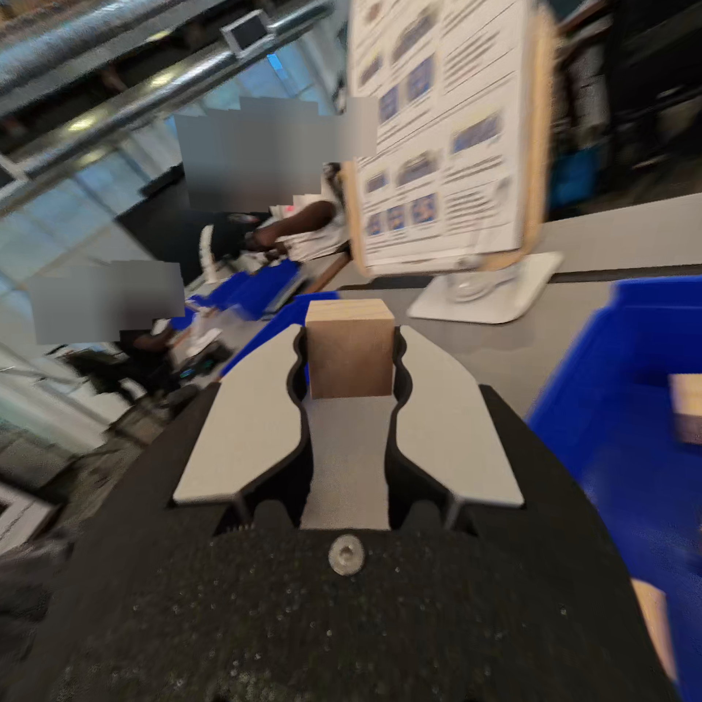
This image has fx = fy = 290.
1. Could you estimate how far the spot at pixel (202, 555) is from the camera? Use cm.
~4.9 cm
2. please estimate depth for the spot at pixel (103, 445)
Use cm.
~424.6 cm
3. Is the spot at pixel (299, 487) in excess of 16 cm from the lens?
no
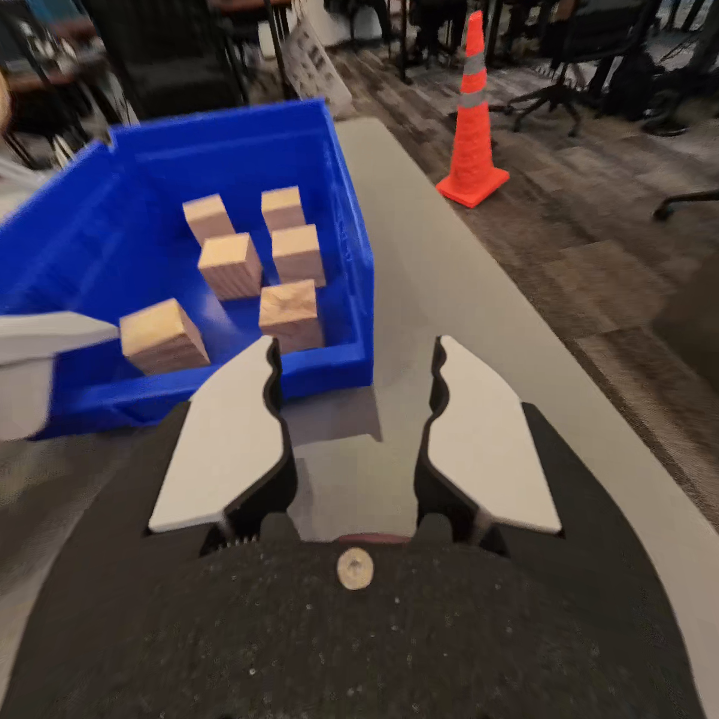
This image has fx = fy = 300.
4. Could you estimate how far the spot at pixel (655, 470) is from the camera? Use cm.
~16.1 cm
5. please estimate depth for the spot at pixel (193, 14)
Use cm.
~128.3 cm
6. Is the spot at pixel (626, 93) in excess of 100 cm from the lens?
yes
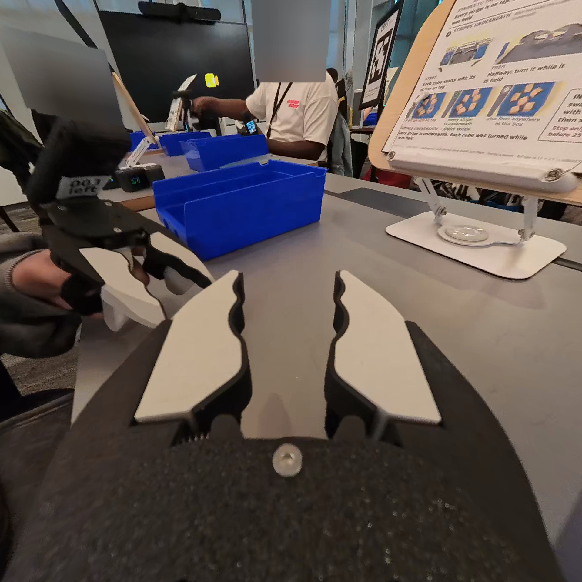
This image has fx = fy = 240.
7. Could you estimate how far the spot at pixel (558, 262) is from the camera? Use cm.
~34.5 cm
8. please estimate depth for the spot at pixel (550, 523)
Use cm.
~13.8 cm
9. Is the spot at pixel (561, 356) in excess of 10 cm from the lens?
yes
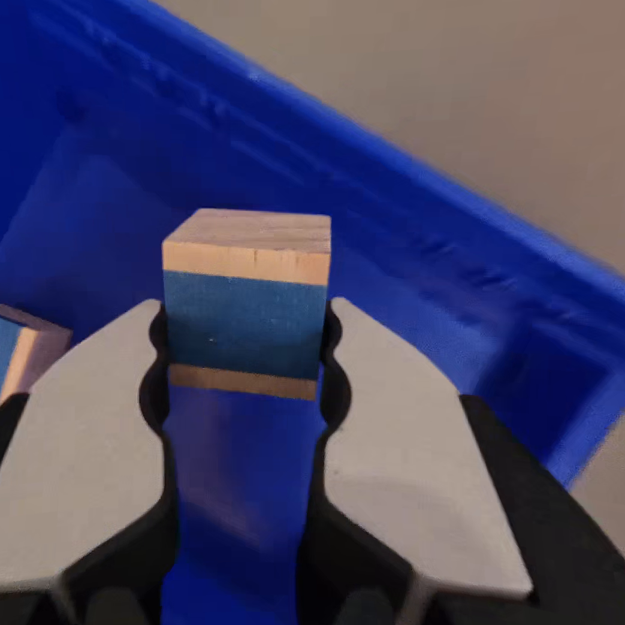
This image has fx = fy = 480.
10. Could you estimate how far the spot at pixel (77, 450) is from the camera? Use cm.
~7.4 cm
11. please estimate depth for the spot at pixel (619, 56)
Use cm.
~26.1 cm
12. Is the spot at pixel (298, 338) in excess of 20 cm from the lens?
no
